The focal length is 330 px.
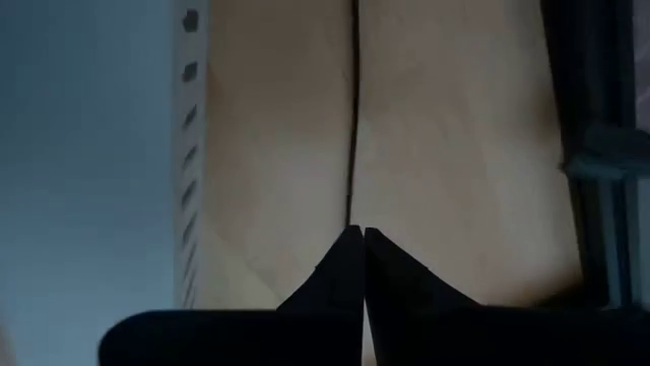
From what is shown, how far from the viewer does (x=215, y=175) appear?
14.7cm

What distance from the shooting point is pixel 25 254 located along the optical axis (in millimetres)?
144

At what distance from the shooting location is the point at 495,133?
0.521 ft

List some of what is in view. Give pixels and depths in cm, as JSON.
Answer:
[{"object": "bin", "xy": [462, 142], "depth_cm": 15.8}]

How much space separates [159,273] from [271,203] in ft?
0.195

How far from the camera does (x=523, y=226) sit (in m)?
0.188

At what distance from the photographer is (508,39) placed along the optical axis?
5.49 inches

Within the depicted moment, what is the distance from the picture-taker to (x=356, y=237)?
0.094 meters

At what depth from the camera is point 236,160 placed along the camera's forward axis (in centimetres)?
14.5

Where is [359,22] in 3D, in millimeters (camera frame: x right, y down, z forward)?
(12, -63, 128)

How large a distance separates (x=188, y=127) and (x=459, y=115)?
11.8cm

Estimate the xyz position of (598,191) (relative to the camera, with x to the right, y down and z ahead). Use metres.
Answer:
(0.139, 0.004, 0.168)

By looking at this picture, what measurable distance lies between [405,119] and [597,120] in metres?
0.081

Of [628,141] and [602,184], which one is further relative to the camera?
[602,184]

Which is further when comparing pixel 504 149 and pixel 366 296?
pixel 504 149

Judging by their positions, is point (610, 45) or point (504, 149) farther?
point (504, 149)

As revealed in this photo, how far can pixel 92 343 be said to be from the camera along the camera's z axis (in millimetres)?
163

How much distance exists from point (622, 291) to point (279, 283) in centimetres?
20.8
